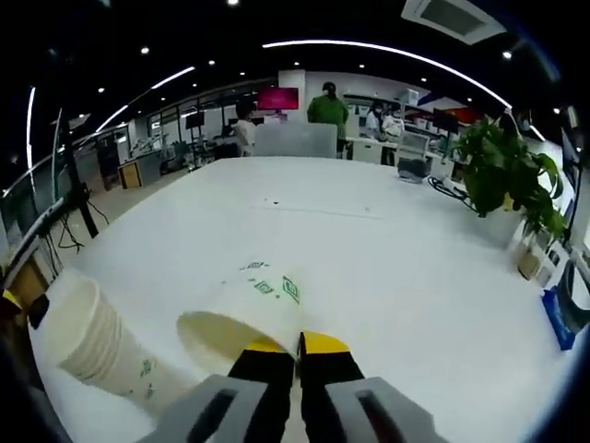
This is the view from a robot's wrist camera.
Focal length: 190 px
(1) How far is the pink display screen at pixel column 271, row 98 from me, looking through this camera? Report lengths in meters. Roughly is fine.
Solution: 2.29 metres
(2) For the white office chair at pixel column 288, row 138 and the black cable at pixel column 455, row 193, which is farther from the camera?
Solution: the white office chair
